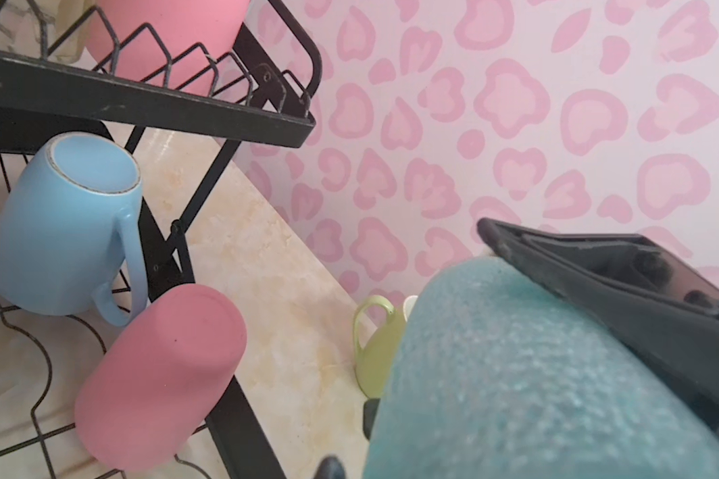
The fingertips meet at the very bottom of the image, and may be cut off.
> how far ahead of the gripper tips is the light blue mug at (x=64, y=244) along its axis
19.3 cm
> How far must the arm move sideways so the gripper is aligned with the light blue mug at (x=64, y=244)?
Left 20.1 cm
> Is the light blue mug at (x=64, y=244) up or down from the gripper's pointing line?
Down
